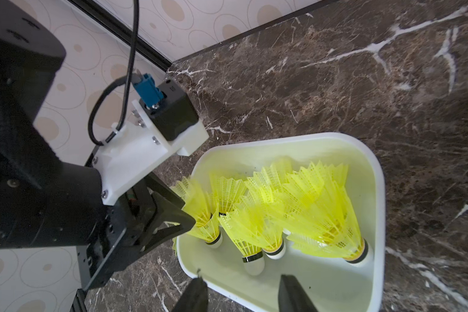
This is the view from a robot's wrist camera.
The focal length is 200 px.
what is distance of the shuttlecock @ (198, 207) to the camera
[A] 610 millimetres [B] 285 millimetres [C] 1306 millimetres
B
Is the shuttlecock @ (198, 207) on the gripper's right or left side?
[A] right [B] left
B
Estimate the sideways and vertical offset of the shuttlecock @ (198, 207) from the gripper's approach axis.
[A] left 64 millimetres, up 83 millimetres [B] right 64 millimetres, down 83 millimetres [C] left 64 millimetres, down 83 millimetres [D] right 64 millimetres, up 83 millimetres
C
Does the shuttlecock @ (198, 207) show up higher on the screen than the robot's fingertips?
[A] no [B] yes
B
